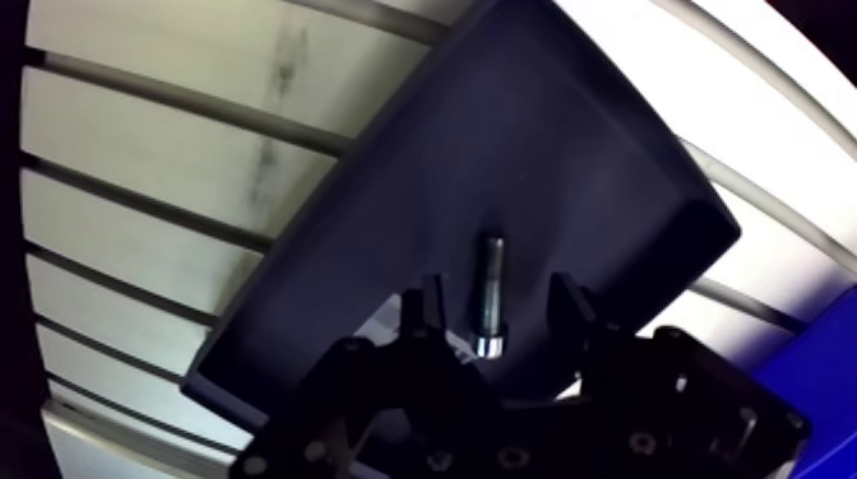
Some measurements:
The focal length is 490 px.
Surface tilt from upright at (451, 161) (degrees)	90
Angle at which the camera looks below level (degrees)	62
